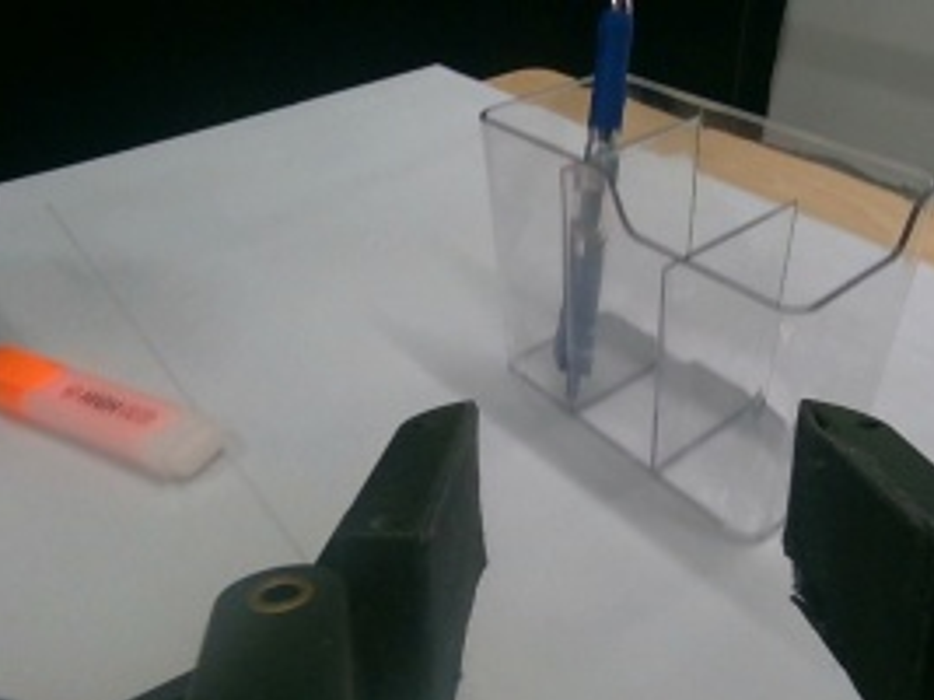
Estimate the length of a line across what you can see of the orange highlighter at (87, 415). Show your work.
Real size ≈ 2.5 cm
Endpoints: (77, 443), (103, 378)
Size in the image = √((103 − 77)² + (443 − 378)²) = 70 px
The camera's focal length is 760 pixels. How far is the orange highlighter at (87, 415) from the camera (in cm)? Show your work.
Depth = focal length × real size ÷ size in the image = 760 × 2.5 ÷ 70 = 27.1 cm
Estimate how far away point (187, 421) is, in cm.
26.6
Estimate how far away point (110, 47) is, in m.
0.695
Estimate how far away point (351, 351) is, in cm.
31.6
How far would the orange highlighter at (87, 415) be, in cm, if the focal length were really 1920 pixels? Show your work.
Depth = focal length × real size ÷ size in the image = 1920 × 2.5 ÷ 70 = 68.6 cm
